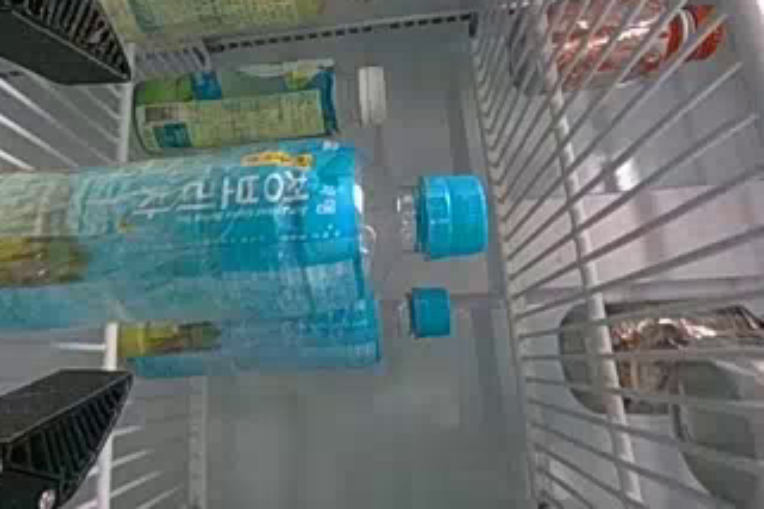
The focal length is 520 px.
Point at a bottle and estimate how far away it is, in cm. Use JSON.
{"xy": [246, 231], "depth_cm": 17.5}
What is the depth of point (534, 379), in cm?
40.2
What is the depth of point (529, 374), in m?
0.420
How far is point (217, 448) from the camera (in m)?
0.472
